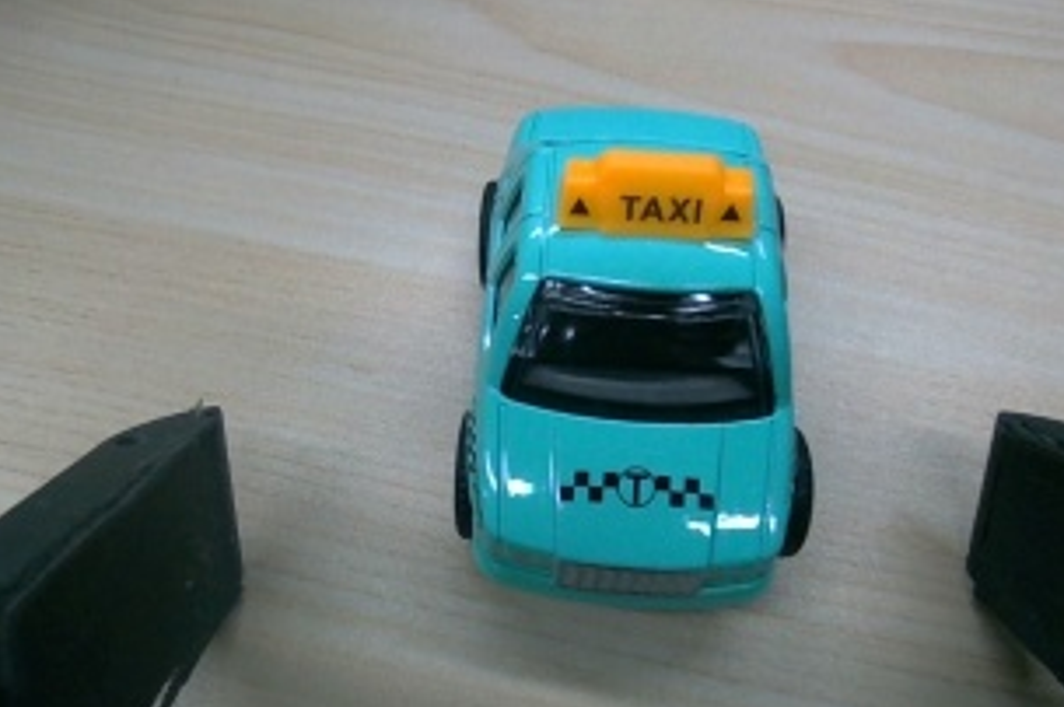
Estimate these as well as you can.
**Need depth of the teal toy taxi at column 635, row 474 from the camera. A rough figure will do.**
~8 cm

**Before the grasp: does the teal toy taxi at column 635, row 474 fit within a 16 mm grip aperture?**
Nope

